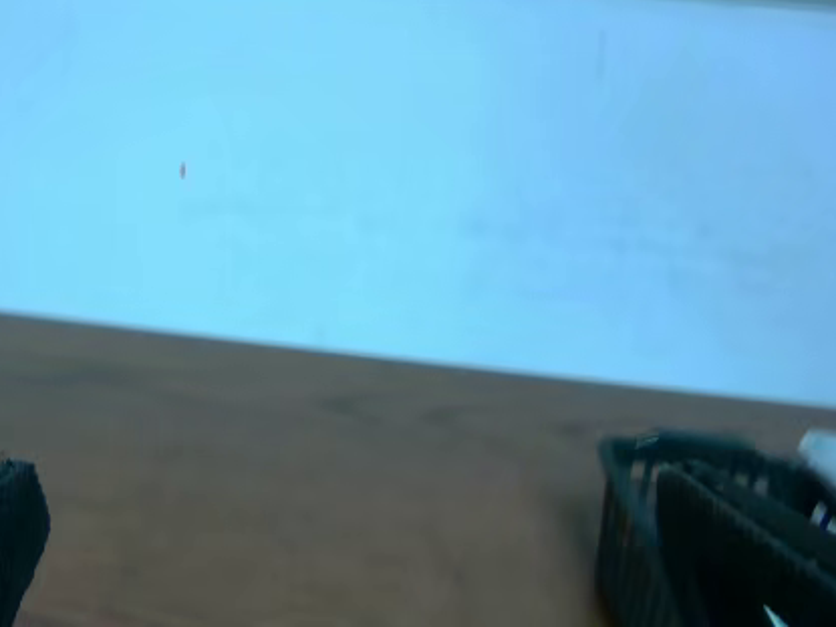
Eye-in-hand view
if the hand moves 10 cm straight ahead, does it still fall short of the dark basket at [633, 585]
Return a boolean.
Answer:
True
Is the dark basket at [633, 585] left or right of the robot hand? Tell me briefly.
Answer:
Pretty sure it's right.
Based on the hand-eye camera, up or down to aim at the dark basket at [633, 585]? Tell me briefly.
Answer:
Should be down.
